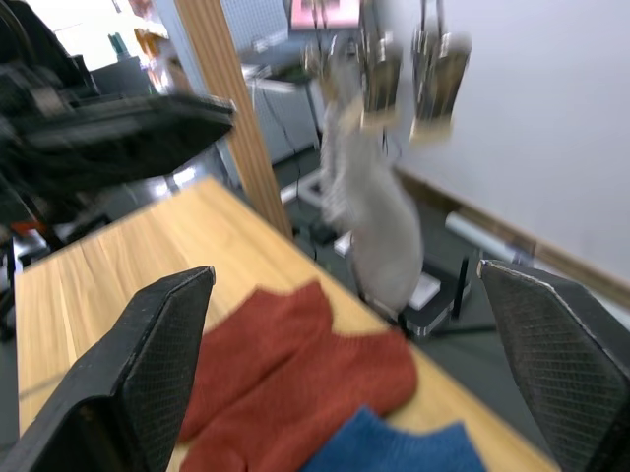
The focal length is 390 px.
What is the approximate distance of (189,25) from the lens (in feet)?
1.346

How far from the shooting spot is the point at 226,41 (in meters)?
0.439

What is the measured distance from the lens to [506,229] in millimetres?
1176

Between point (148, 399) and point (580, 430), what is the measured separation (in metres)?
0.076

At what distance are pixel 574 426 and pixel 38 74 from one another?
0.681ft

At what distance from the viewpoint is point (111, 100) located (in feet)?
0.472

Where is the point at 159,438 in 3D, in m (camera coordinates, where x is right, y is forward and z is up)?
(-0.028, 0.069, -0.037)

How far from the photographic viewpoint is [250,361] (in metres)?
0.312

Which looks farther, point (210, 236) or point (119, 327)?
point (210, 236)

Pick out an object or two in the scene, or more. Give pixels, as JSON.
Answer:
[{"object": "hanging sock", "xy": [369, 206]}]

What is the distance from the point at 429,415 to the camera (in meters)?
0.253

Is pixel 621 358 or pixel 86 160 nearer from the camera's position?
pixel 621 358

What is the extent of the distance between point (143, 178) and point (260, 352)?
203mm

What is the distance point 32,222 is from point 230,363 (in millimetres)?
201

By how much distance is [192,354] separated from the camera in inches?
3.43

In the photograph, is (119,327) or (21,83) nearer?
(119,327)

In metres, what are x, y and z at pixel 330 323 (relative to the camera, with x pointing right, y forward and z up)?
(0.014, 0.330, -0.077)

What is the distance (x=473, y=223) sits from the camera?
1270mm
